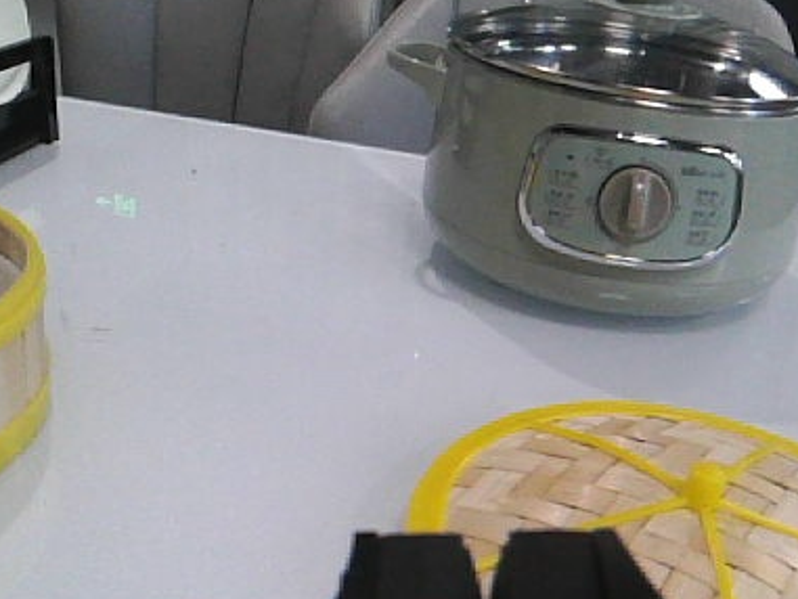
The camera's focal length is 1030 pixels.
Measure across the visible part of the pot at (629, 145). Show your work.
Real size ≈ 25.3 cm
Opposite edges: (454, 21), (779, 272)
Apparent size = √((779 - 454)² + (272 - 21)²) = 411 px
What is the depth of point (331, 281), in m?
0.627
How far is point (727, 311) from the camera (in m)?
0.660
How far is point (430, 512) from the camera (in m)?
0.394
